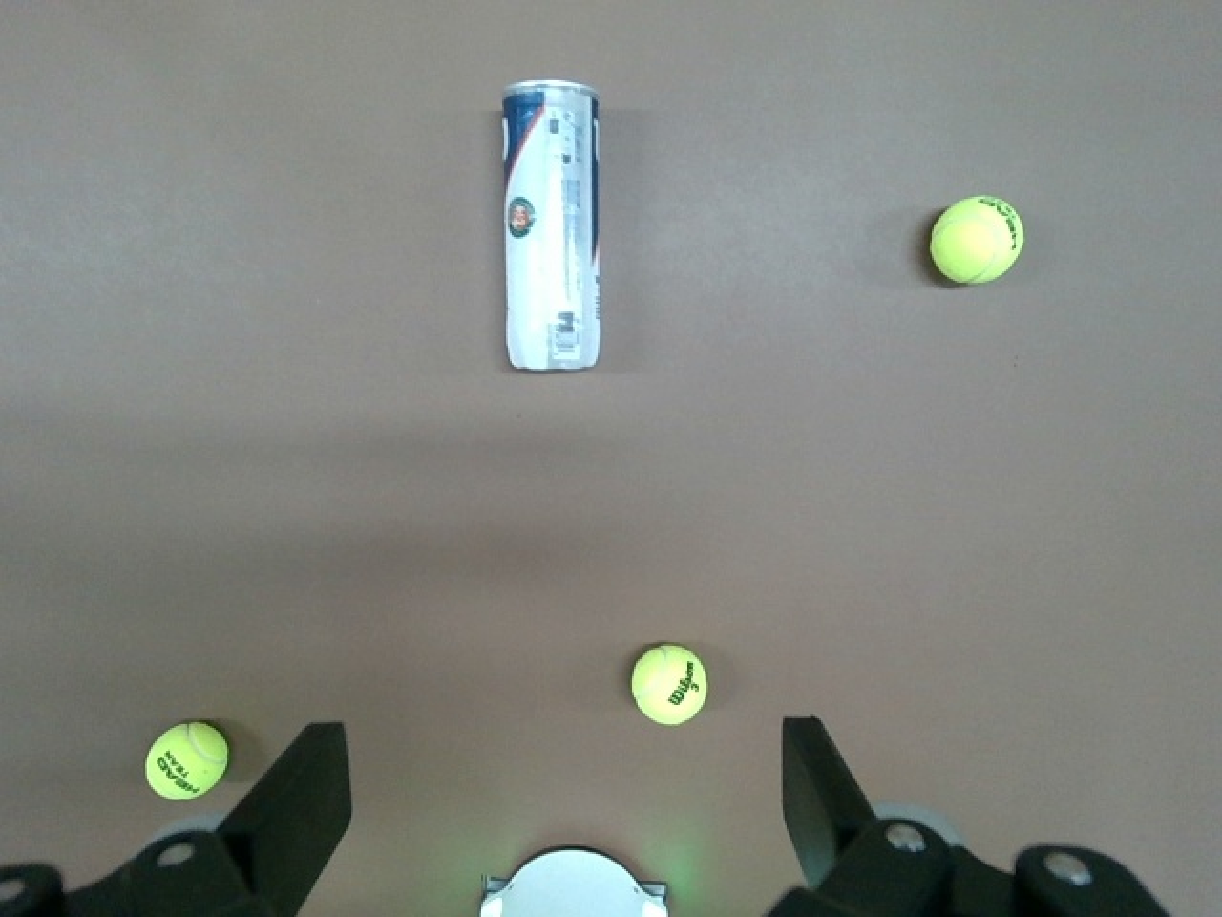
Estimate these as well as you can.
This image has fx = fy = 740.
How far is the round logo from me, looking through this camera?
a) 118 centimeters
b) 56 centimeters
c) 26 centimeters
b
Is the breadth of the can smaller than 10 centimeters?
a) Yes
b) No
a
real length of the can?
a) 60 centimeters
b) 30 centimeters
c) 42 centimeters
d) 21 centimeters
d
